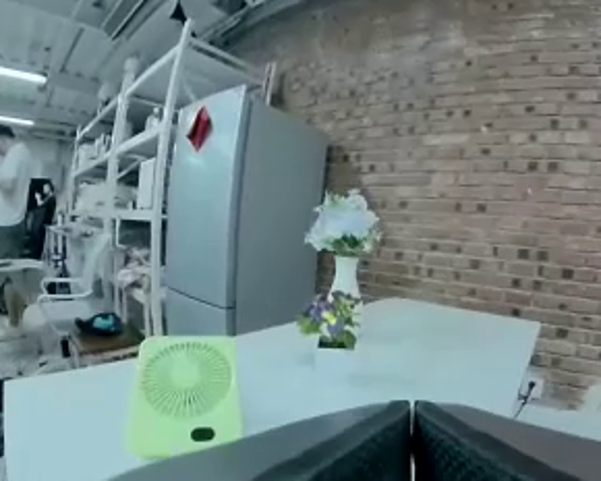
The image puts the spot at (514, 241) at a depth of 1.016 m.
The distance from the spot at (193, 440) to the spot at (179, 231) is 1.274 m.
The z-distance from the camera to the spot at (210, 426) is 0.357 m.
